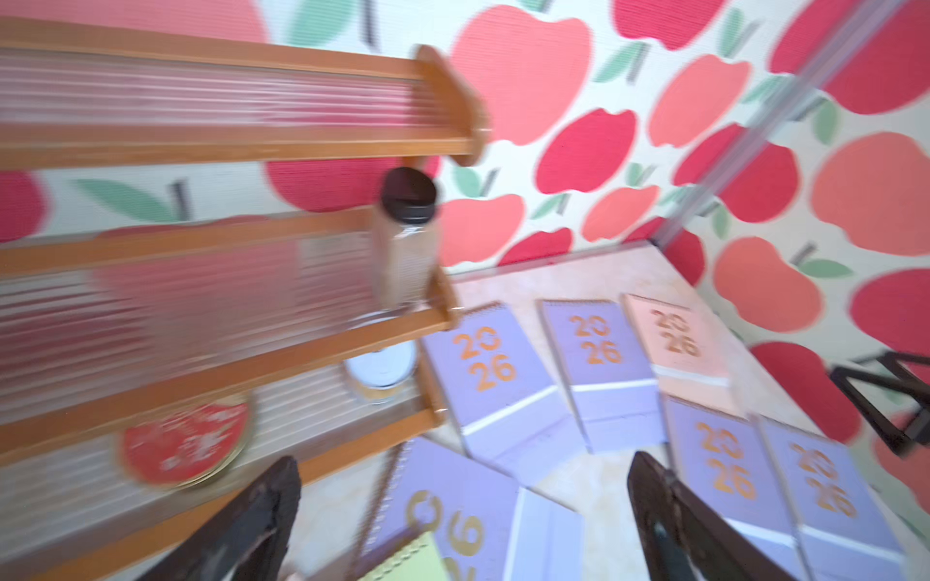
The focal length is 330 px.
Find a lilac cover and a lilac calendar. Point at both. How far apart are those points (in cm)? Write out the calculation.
Lilac cover: at (634, 368), depth ≈ 50.8 cm
Lilac calendar: at (518, 426), depth ≈ 39.9 cm
Difference in the image plane ≈ 20.6 cm
Depth difference = 50.8 - 39.9 = 10.9 cm
Straight-line distance = sqrt(difference in the image plane^2 + depth difference^2) = sqrt(20.6^2 + 10.9^2) = 23.3 cm
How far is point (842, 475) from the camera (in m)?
0.489
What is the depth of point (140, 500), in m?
0.277
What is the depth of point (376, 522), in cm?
30.9
